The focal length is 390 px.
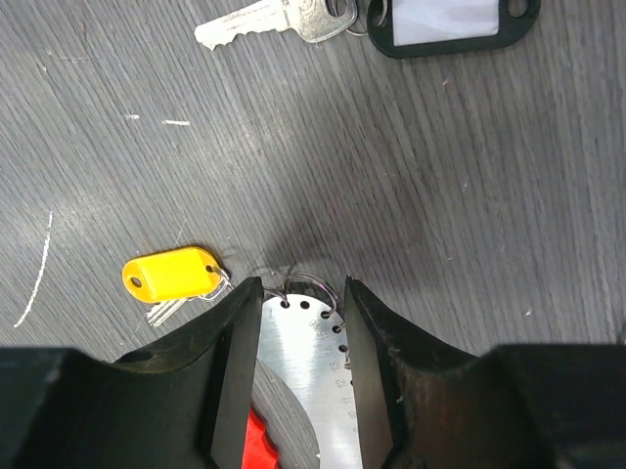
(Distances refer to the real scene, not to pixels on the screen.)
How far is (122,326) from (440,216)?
156mm

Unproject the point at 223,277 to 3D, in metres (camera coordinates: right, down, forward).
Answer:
(-0.036, 0.016, 0.164)

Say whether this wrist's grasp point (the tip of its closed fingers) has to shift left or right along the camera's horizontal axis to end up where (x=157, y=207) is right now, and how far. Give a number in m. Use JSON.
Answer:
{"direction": "left", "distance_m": 0.059}

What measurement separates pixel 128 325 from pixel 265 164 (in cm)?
11.0

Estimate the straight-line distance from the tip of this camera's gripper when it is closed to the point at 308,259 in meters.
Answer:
0.012

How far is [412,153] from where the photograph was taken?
13.2cm

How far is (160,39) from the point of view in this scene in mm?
128

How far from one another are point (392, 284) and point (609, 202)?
80 millimetres

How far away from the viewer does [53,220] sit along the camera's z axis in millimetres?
166

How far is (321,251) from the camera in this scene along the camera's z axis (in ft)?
0.505

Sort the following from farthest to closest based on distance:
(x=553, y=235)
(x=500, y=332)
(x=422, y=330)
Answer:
(x=500, y=332) > (x=553, y=235) > (x=422, y=330)

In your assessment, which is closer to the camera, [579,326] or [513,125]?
[513,125]

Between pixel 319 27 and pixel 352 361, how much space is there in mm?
105

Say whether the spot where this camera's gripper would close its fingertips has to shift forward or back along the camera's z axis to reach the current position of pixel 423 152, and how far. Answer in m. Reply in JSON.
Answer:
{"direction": "back", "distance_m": 0.018}

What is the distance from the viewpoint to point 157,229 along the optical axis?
0.160 m

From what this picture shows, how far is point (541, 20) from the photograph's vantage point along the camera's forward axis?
0.110m

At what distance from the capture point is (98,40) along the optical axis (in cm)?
13.1

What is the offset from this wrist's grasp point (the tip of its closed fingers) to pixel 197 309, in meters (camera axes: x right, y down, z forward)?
(-0.049, 0.014, 0.027)

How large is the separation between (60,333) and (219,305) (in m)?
0.136

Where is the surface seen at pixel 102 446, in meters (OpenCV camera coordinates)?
(-0.022, 0.022, 0.041)

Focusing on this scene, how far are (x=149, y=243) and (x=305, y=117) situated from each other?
0.086m

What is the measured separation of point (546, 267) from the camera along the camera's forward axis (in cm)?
14.3

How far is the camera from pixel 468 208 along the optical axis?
0.451 feet

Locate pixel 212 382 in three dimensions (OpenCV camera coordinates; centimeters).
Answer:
(-1.8, 2.7, 7.2)

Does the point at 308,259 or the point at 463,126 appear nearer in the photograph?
the point at 463,126

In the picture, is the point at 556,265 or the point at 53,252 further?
the point at 53,252

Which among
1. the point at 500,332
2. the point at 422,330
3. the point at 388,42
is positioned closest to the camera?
the point at 422,330
